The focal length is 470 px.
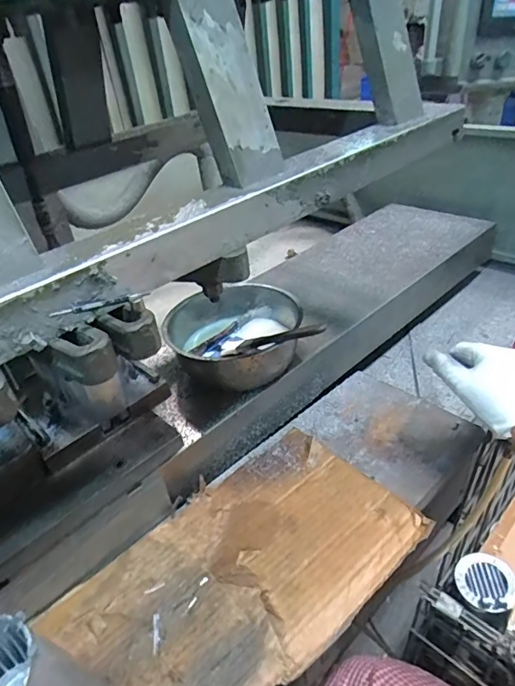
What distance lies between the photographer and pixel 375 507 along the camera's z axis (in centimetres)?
52.1

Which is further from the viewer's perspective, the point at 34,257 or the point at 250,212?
the point at 250,212

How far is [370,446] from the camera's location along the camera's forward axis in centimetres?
60.2

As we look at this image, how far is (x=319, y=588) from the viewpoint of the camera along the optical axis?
45.7 cm

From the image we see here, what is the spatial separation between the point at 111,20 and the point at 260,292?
14.77 inches

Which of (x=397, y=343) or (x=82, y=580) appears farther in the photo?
(x=397, y=343)

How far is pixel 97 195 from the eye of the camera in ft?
3.900

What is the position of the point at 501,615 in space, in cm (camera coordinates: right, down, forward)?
(35.3, 39.3, 68.7)

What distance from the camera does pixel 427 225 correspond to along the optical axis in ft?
3.272

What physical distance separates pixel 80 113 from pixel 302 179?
0.344 meters

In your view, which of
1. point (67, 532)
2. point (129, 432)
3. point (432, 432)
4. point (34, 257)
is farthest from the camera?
point (432, 432)

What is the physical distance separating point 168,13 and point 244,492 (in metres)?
0.483

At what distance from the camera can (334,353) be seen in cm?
73.2

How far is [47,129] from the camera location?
1.946 feet

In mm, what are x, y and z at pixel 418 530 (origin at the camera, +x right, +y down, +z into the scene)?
(166, 193, 491)

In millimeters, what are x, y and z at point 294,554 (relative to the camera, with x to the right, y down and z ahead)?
(38, 218, 489)

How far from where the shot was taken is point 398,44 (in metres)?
0.515

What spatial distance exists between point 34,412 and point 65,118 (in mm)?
366

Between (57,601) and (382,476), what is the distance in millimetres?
376

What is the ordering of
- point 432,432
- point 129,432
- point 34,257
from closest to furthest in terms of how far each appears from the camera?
point 34,257 → point 129,432 → point 432,432

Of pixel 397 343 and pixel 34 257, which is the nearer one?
pixel 34 257

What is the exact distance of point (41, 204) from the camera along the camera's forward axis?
431 millimetres

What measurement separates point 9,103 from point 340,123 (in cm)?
47.3
